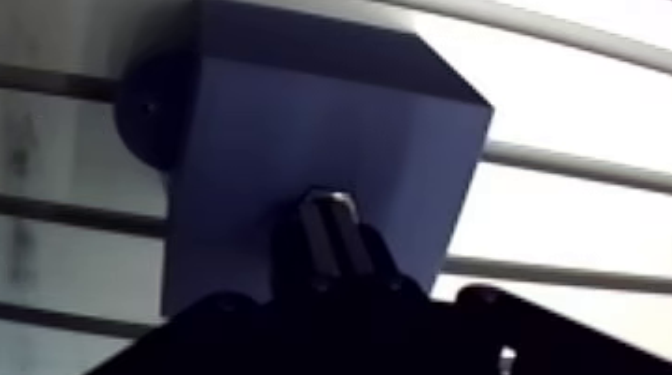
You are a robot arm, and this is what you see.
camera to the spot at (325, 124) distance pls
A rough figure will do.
17 centimeters.
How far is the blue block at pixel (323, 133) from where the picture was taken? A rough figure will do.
17 centimeters.
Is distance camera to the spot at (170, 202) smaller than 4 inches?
No.
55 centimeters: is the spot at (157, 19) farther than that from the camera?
No.
